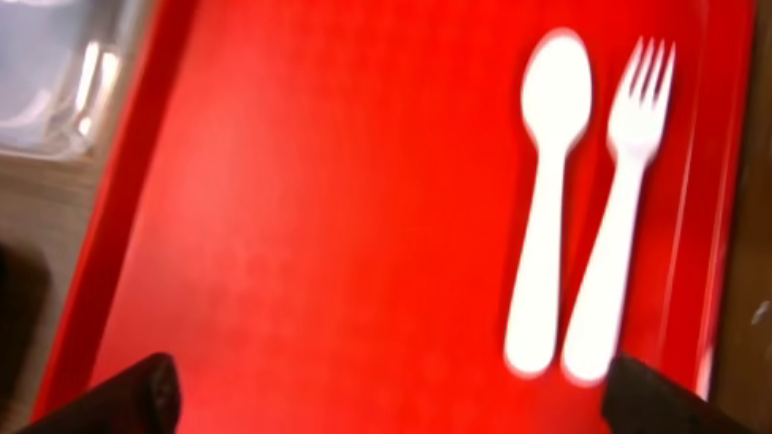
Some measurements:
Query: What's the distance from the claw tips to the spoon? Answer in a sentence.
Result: From the fingertips, the distance to the spoon comes to 19.8cm.
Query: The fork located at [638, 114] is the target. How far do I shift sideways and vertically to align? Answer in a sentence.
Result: The gripper is lined up with the fork located at [638, 114] once it moves 11.8cm to the right and 0.3cm up.
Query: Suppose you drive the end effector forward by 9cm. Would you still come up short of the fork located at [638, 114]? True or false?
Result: true
